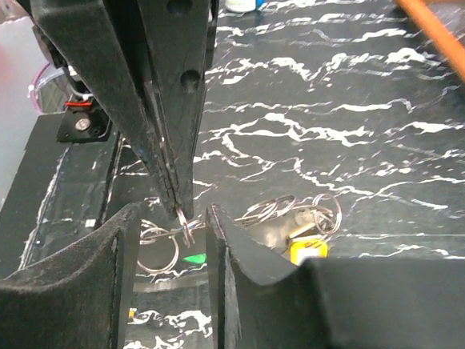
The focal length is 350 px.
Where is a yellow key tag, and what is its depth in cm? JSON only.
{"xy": [307, 247], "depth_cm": 30.7}
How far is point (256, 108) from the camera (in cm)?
42.6
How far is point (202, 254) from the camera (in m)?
0.322
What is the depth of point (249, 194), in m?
0.353
